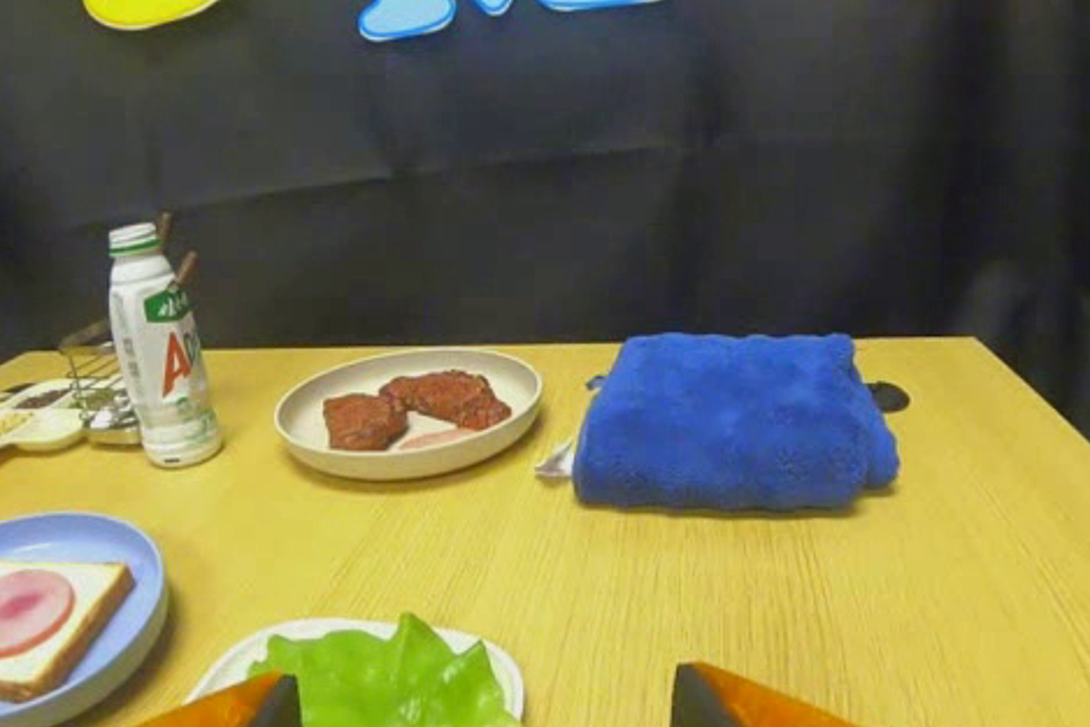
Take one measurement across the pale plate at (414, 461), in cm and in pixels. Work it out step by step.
Actual span: about 20.8 cm
Edges: (281, 433), (541, 396)
Apparent span = sqrt((541 - 281)^2 + (433 - 396)^2) = 263 px
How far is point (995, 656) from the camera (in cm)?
24.8
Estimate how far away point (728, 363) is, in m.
0.459
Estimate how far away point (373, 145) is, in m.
0.794
